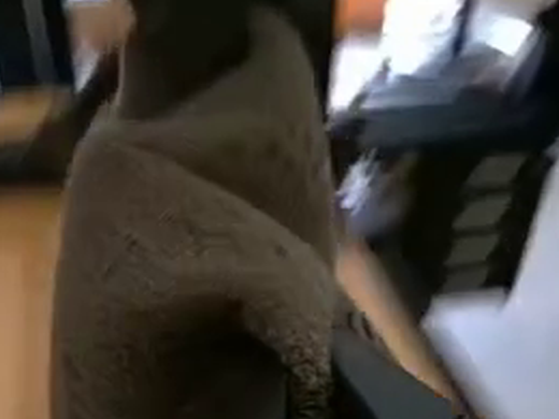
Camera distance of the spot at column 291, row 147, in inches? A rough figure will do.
5 in

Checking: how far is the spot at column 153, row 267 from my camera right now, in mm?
106 mm

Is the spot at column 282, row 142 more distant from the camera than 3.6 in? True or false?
True

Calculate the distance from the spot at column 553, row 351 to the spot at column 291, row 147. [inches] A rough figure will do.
70 in

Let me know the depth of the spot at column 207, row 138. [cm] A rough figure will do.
12 cm

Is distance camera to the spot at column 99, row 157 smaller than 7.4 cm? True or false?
False

